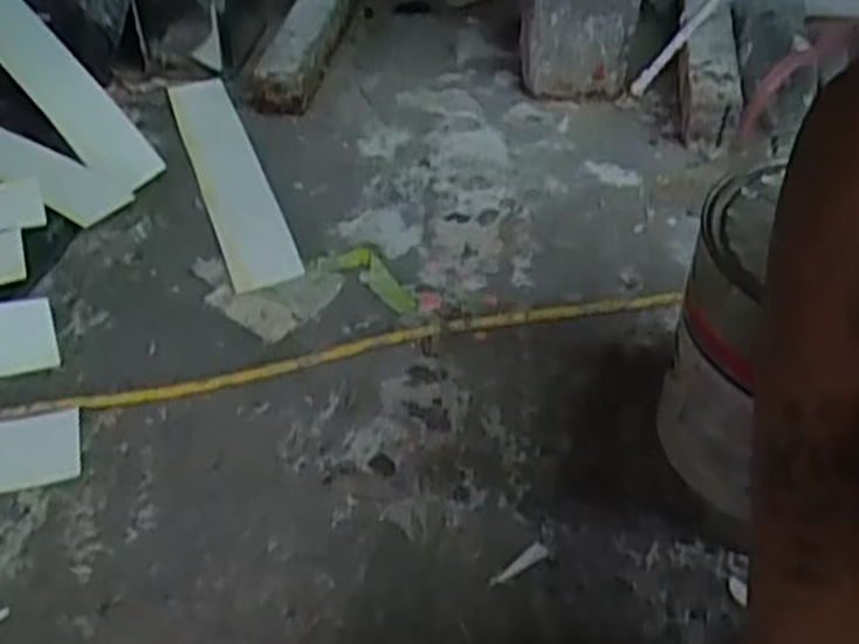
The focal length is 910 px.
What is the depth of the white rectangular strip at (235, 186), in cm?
90.5
